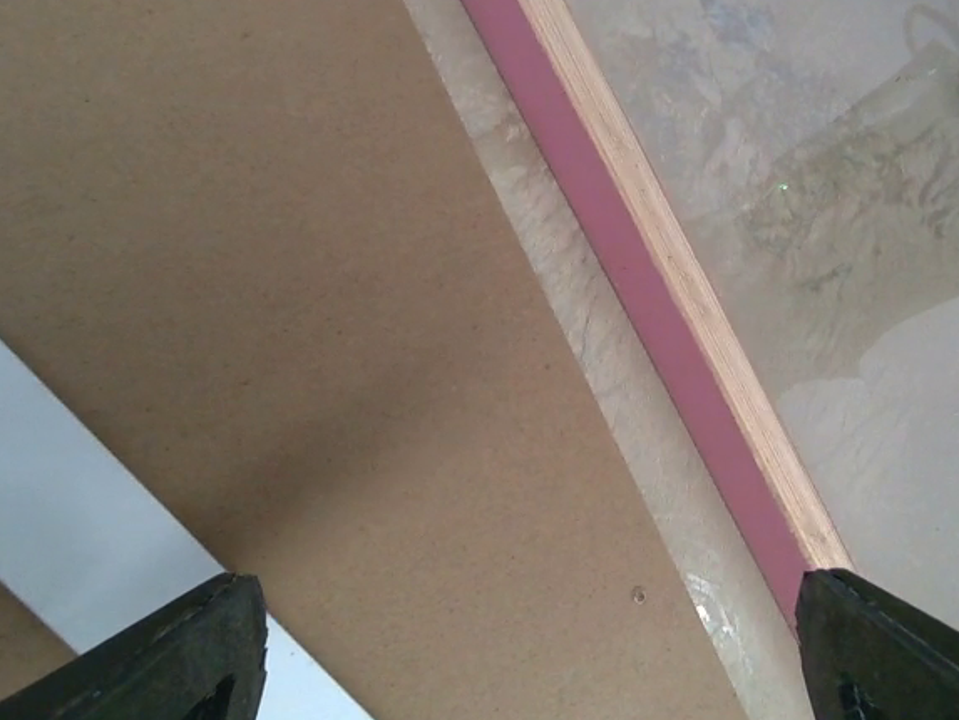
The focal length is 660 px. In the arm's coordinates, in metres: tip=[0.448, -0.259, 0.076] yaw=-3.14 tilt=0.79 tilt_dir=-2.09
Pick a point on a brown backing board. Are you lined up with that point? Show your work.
Brown backing board: pixel (287, 277)
Going straight down, the gripper lands at: (418, 582)
Offset right in the image ≈ -0.032 m
Offset up in the image ≈ 0.065 m
Image right, in the arm's axes = (cos(yaw), sin(yaw)) = (cos(-3.14), sin(-3.14)) = (-1.000, -0.002)
Image up, in the arm's axes = (-sin(yaw), cos(yaw)) = (0.002, -1.000)
Move = offset right × image right + offset up × image up = -0.032 × (-1.000, -0.002) + 0.065 × (0.002, -1.000) = (0.032, -0.065) m
Target = tip + move = (0.448, -0.259) + (0.032, -0.065) = (0.480, -0.324) m
Length of the move = √(0.032² + (-0.065)²) = 0.072 m
Lined up (within 0.02 m)? 0.072 ≥ 0.02, so no
